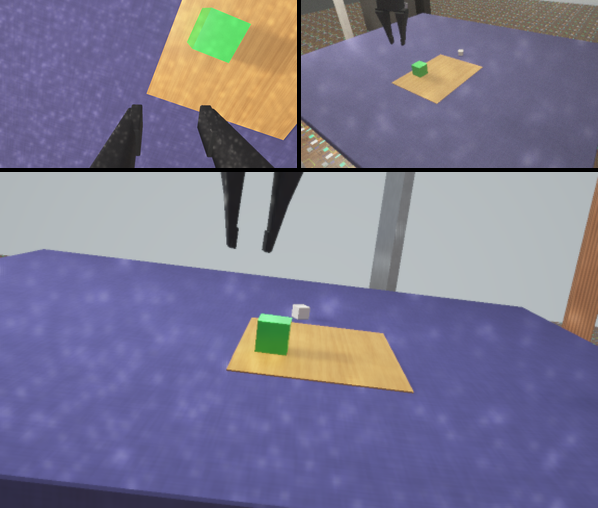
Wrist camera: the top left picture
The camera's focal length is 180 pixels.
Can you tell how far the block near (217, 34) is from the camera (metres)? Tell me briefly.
The block near (217, 34) appears at a camera distance of 0.167 m.
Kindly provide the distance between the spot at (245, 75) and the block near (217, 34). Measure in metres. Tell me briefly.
Straight-line distance, the spot at (245, 75) to the block near (217, 34): 0.084 m.
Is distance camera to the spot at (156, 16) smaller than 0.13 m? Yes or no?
no
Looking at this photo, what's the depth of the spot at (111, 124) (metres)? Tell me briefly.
The spot at (111, 124) sits 0.263 m from the camera.
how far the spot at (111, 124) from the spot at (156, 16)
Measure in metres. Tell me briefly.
Taking depth into account, the spot at (111, 124) and the spot at (156, 16) are 0.161 m apart.
